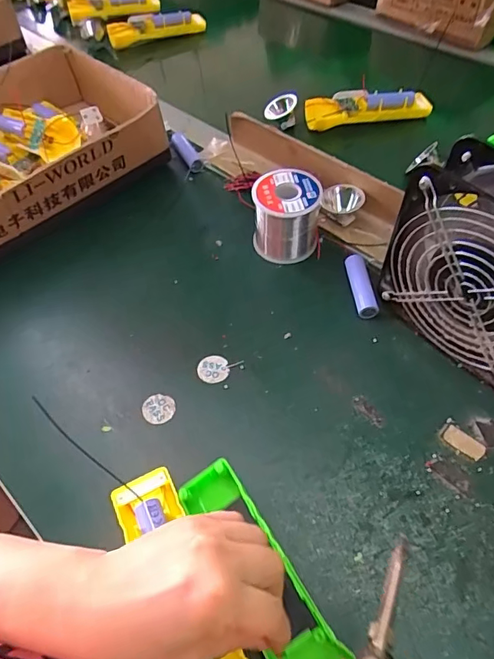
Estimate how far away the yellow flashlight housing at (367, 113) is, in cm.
61.8
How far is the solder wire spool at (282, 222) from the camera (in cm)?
46.8
